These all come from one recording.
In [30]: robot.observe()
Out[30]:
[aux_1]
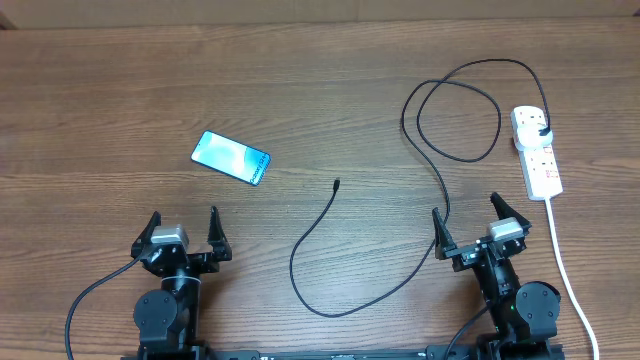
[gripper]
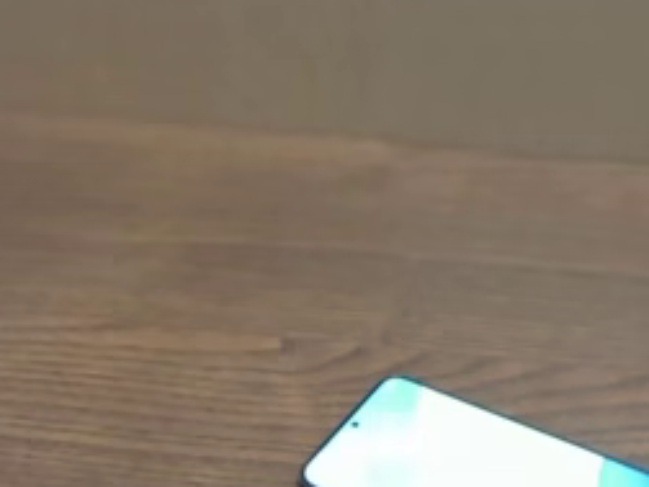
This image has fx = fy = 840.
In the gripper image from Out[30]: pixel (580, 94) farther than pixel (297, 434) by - 225mm
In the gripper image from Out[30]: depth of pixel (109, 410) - 370mm
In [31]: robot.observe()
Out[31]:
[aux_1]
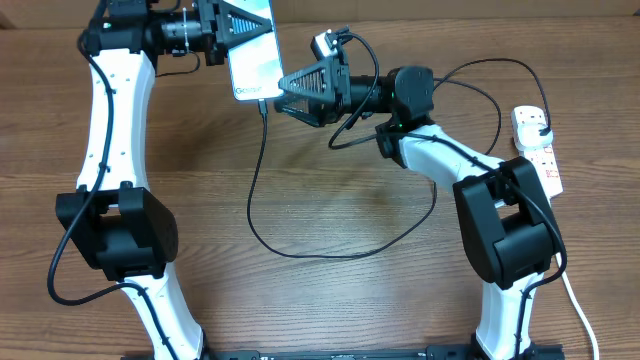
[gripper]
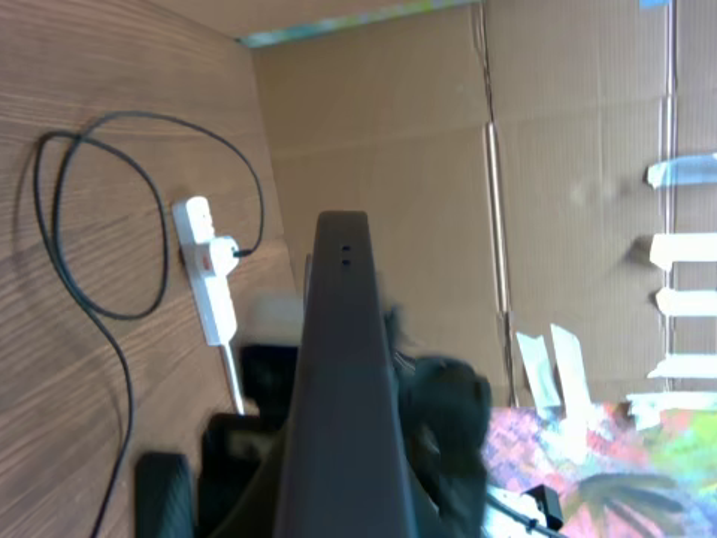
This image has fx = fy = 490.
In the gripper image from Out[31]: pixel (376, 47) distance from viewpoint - 916mm
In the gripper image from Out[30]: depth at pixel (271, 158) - 593mm
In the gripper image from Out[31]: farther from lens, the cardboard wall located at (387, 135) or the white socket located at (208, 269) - the cardboard wall
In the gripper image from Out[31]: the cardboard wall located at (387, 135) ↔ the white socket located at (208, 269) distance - 489mm
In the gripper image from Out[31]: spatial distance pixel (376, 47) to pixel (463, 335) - 601mm
